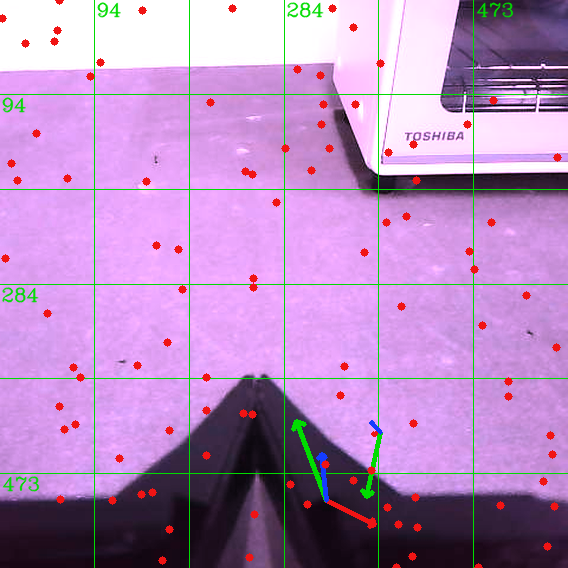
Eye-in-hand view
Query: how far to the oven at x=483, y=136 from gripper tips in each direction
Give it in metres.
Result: The move is 0.155m right, 0.037m up and 0.277m forward.
